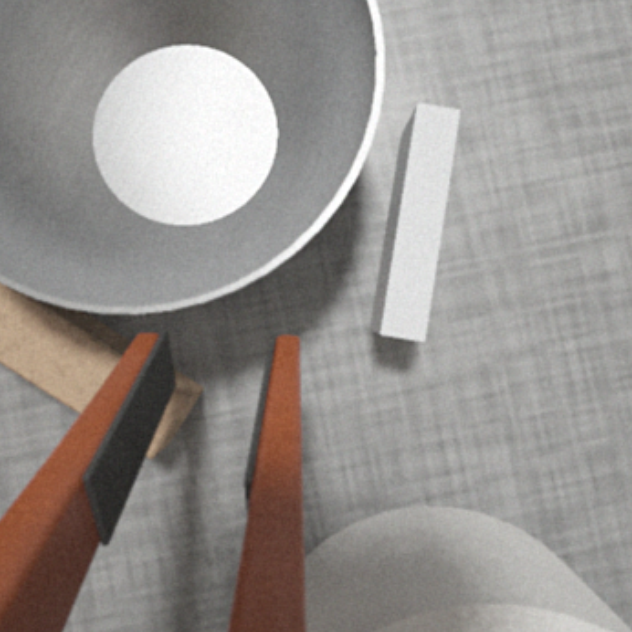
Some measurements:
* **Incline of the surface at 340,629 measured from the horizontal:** 90 degrees
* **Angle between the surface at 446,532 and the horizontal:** 90 degrees
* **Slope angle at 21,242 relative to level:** 68 degrees
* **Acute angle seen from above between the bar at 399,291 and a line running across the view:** 80 degrees
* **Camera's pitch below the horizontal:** 89 degrees
